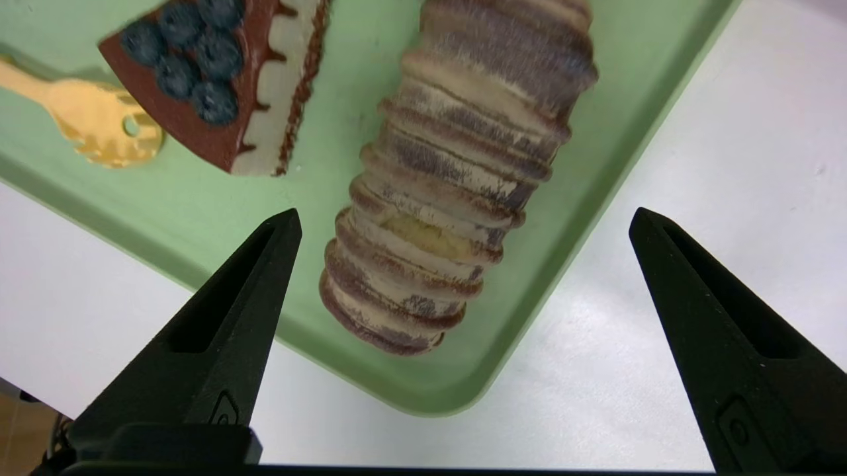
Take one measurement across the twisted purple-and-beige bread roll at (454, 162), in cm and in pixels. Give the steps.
Actual span ~ 5.7 cm
Endpoints: (381, 130), (530, 195)
Span in the image = sqrt((530 - 381)**2 + (195 - 130)**2) = 163 px
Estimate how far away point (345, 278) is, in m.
0.164
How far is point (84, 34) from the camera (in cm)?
20.2
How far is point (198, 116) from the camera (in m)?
0.150
